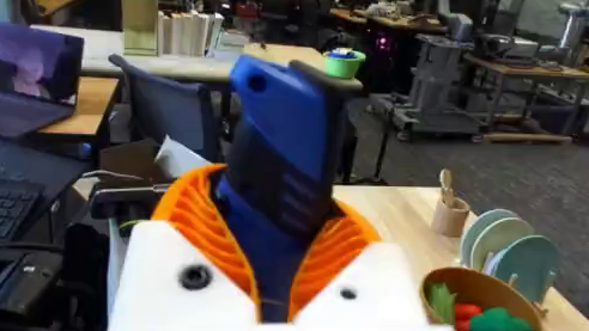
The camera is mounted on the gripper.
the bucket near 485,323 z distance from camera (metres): 0.51
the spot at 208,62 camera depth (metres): 2.33
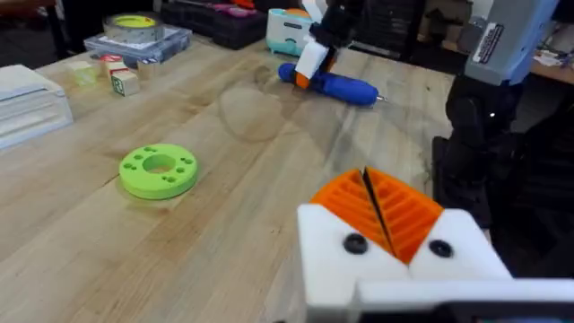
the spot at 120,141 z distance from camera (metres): 0.45
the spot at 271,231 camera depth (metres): 0.36
